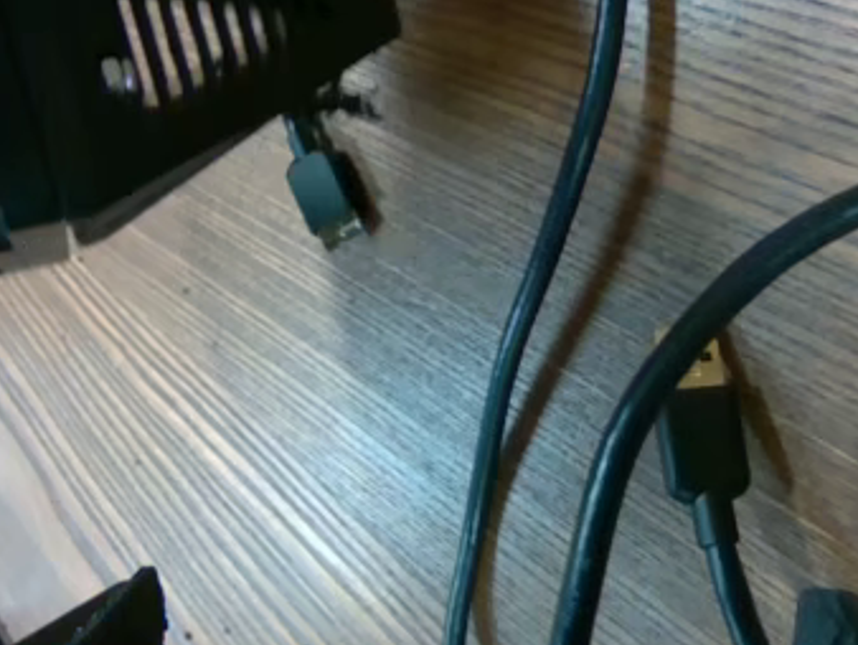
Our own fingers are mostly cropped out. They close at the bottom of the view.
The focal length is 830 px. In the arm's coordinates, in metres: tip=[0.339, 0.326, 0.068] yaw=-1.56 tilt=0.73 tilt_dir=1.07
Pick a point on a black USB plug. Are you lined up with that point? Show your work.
Black USB plug: at (696, 427)
Where the gripper would land if lowered straight down: (719, 494)
Offset right in the picture: about -0.005 m
Offset up in the picture: about 0.011 m
Picture right, in the arm's axes = (cos(yaw), sin(yaw)) = (cos(-1.56), sin(-1.56)) = (0.011, -1.000)
Picture up, in the arm's axes = (-sin(yaw), cos(yaw)) = (1.000, 0.011)
Move = offset right * picture right + offset up * picture up = -0.005 * (0.011, -1.000) + 0.011 * (1.000, 0.011) = (0.011, 0.005) m
New position = tip + move = (0.339, 0.326) + (0.011, 0.005) = (0.350, 0.331) m
Distance to move = sqrt(0.011^2 + 0.005^2) = 0.012 m
Lined up (within 0.02 m)? 0.012 < 0.02, so yes
